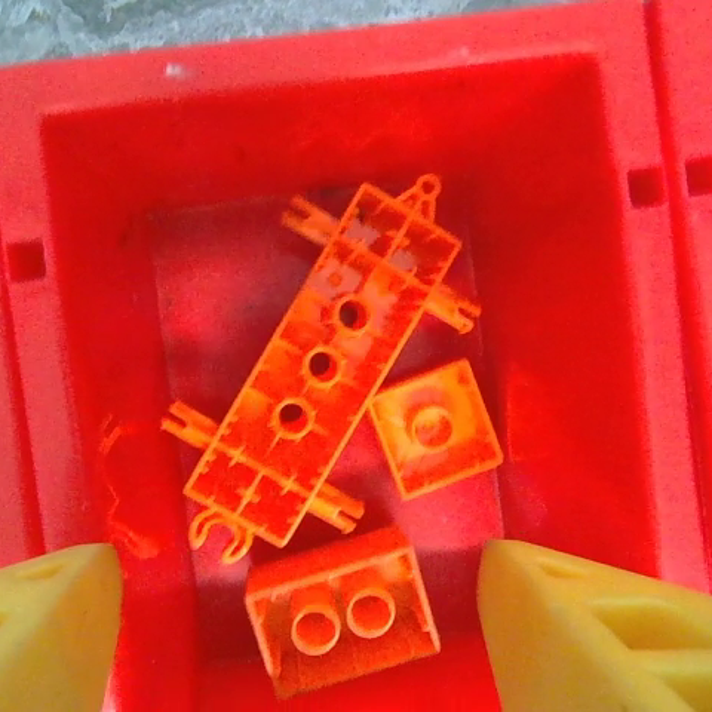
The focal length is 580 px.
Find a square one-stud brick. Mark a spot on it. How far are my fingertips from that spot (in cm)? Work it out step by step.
Where the fingertips would meet: at (297, 575), depth ≈ 9.3 cm
Square one-stud brick: at (433, 426), depth ≈ 17.0 cm
Forward = object depth - fingertip depth = 17.0 - 9.3 = 7.7 cm
Right of the fingertips ≈ 4.1 cm
Down from the fingertips ≈ -1.5 cm
Total distance = √(forward² + right² + down²) = √(7.7² + 4.1² + (-1.5)²) = 8.9 cm
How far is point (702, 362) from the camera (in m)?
0.10
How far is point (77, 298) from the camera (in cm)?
11.1
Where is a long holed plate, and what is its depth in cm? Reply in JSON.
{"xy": [324, 364], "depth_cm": 16.1}
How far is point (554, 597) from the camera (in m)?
0.07
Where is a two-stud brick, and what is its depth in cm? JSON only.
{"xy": [343, 611], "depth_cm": 16.1}
